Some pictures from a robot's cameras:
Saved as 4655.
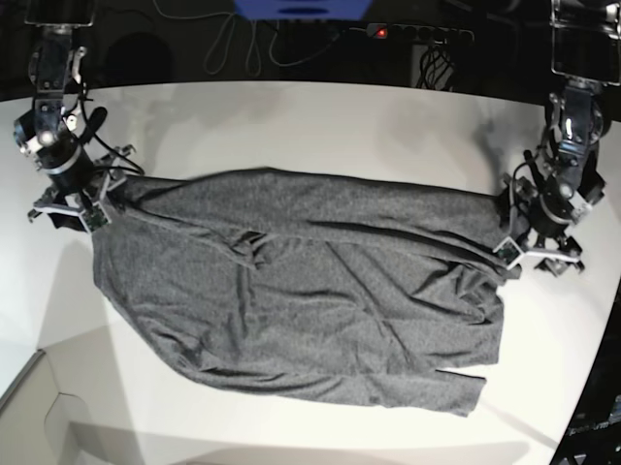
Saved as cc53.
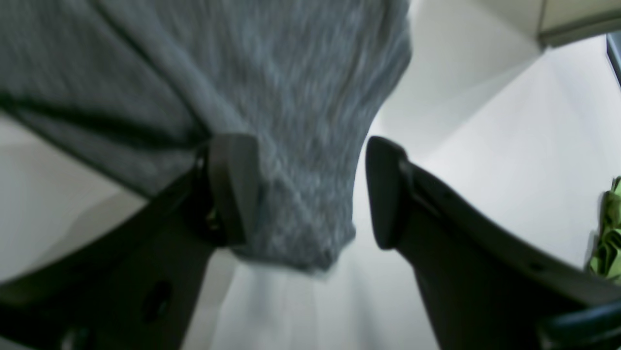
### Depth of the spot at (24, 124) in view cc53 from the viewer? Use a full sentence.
The spot at (24, 124) in view cc53 sits 4.5in from the camera.

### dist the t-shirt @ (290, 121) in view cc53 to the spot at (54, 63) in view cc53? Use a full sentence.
A straight line from the t-shirt @ (290, 121) in view cc53 to the spot at (54, 63) in view cc53 would be 4.4in long.

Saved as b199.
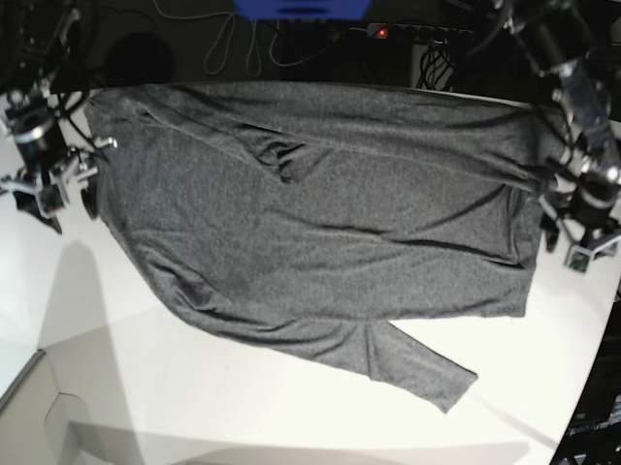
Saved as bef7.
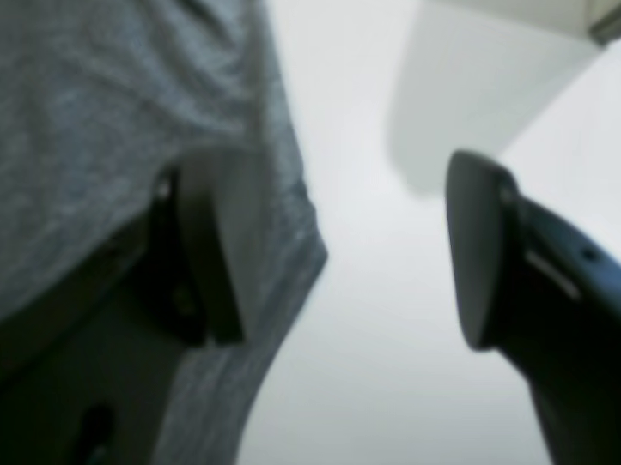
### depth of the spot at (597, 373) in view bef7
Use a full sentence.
The distance between the camera and the spot at (597, 373) in view bef7 comes out to 2.6in.

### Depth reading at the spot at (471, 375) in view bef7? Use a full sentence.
The estimated depth of the spot at (471, 375) in view bef7 from the camera is 9.9in.

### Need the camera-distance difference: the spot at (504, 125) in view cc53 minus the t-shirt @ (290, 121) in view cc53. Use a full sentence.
The depth of the spot at (504, 125) in view cc53 minus the depth of the t-shirt @ (290, 121) in view cc53 comes out to 4.4in.

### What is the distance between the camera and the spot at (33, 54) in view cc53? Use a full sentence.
The range from the camera to the spot at (33, 54) in view cc53 is 4.3in.

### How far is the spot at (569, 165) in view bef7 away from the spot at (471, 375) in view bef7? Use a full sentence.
The actual distance between the spot at (569, 165) in view bef7 and the spot at (471, 375) in view bef7 is close to 7.0in.

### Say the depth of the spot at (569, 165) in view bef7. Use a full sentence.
The camera sees the spot at (569, 165) in view bef7 at a depth of 12.8in.

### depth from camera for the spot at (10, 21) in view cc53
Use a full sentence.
By my estimate, the spot at (10, 21) in view cc53 is 4.2in from the camera.

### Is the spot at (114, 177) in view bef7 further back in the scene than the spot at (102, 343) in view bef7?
Yes.

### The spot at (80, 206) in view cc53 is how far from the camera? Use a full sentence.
The camera sees the spot at (80, 206) in view cc53 at a depth of 4.8in.

